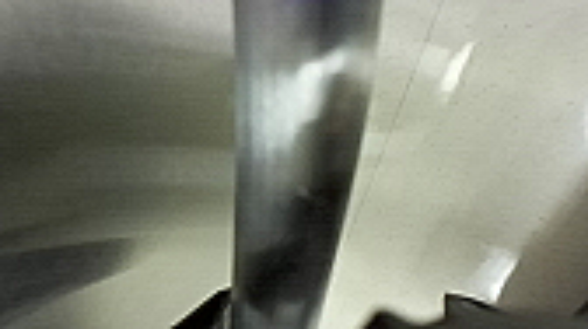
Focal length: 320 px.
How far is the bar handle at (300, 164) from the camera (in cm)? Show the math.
Real size: about 3.4 cm
Opposite edges: (237, 163), (356, 165)
Size in the image = sqrt((356 - 237)^2 + (165 - 163)^2) = 119 px
Depth = focal length * real size / size in the image = 320 * 3.4 / 119 = 9.1 cm
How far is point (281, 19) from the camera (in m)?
0.069
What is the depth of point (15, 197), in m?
0.169
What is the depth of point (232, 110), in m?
0.265
